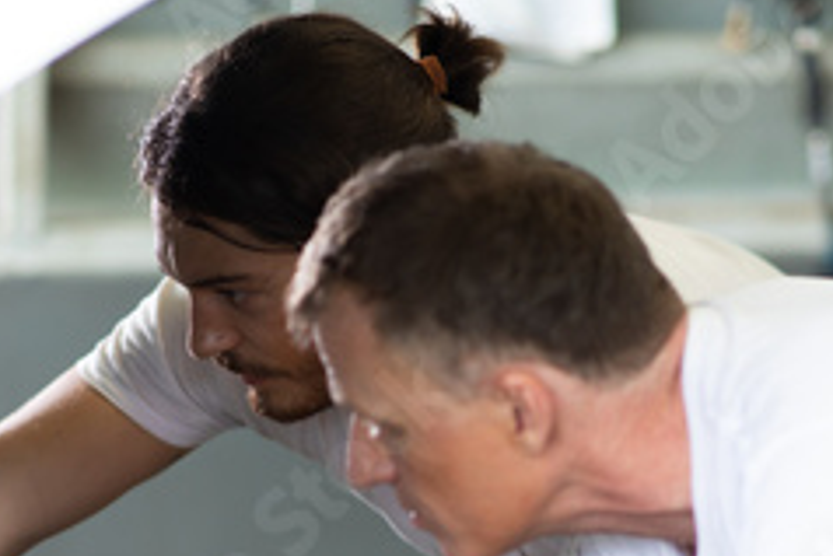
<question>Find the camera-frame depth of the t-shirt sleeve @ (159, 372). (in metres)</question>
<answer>I'd say 2.324 m.</answer>
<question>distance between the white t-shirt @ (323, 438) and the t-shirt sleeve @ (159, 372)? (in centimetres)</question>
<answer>About 14.1 cm apart.</answer>
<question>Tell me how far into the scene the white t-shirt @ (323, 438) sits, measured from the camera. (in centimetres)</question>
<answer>That's 226.5 cm.</answer>
